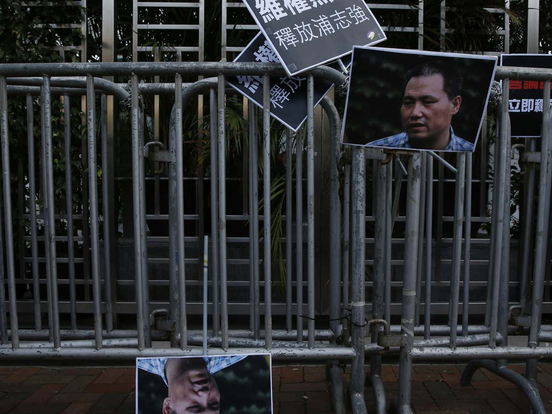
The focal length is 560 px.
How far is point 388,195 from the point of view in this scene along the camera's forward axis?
2.73 meters

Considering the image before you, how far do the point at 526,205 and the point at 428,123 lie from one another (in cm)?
93

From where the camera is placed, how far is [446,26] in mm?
4634

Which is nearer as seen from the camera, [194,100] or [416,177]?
[416,177]

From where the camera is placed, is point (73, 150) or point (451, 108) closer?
point (451, 108)

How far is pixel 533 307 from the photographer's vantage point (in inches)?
109

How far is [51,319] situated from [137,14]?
2.75 metres

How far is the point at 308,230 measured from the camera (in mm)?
2605

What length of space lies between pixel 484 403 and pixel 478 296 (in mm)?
1332

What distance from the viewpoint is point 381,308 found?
298cm

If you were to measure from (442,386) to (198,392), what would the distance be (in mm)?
2000

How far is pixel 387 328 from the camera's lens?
2.75 metres

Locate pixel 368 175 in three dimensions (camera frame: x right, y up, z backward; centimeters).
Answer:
(75, 25, -448)

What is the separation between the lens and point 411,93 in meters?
2.43

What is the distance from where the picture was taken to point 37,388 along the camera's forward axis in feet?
12.7

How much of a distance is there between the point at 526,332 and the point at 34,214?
277cm

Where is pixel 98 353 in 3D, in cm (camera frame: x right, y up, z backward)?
(-84, -70, -271)

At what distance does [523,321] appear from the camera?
2.94 m

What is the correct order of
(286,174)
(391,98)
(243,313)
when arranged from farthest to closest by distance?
(243,313)
(286,174)
(391,98)

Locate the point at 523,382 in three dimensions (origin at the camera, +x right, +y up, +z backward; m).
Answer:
(1.37, -0.97, -3.00)

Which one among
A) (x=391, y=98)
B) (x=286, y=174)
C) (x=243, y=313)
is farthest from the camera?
(x=243, y=313)

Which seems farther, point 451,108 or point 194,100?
point 194,100

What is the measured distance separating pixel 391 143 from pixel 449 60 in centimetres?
44
